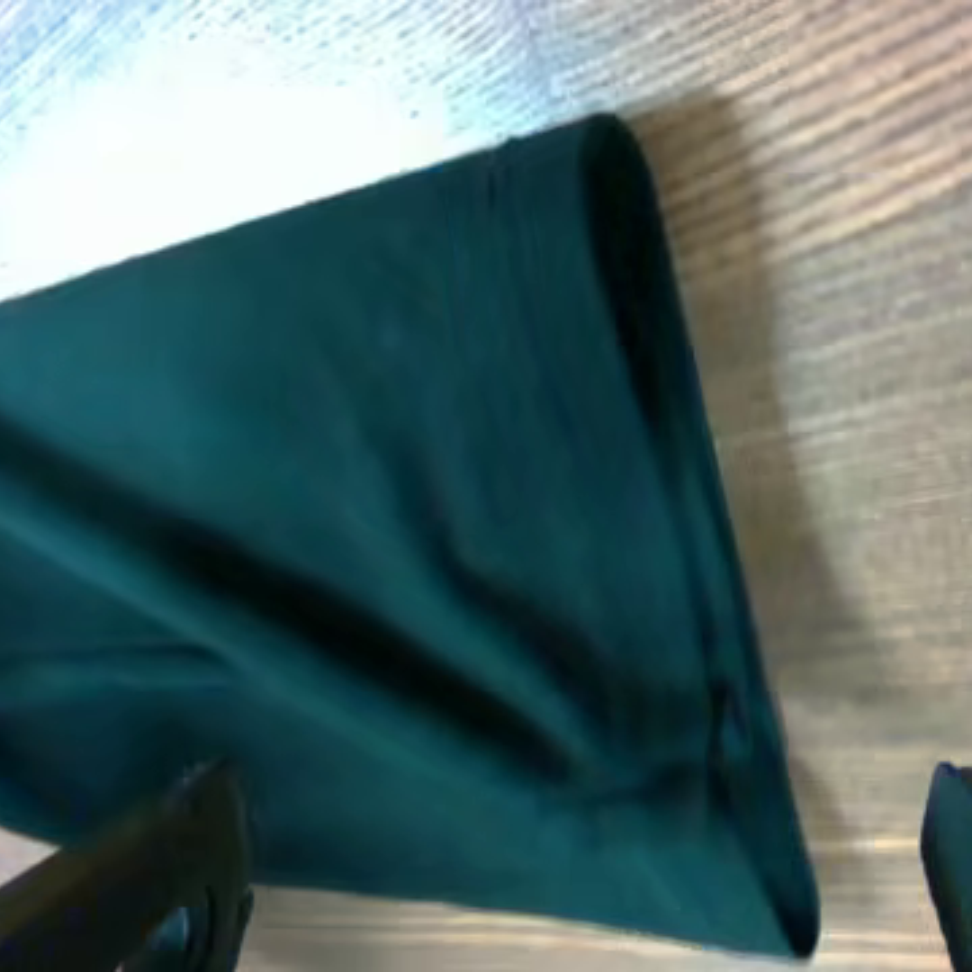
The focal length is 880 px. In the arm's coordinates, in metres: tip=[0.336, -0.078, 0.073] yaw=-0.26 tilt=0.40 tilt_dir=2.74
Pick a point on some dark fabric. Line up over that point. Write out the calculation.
Dark fabric: at (265, 503)
Spot straight below the gripper: (783, 515)
Offset right in the picture ~ -0.127 m
Offset up in the picture ~ -0.017 m
Picture right, in the arm's axes = (cos(yaw), sin(yaw)) = (cos(-0.26), sin(-0.26)) = (0.966, -0.257)
Picture up, in the arm's axes = (-sin(yaw), cos(yaw)) = (0.257, 0.966)
Move = offset right * picture right + offset up * picture up = -0.127 * (0.966, -0.257) + (-0.017) * (0.257, 0.966) = (-0.127, 0.016) m
New position = tip + move = (0.336, -0.078) + (-0.127, 0.016) = (0.209, -0.062) m
Length of the move = sqrt((-0.127)**2 + 0.016**2) = 0.128 m
Lined up before the move (within 0.02 m)? 0.128 >= 0.02, so no
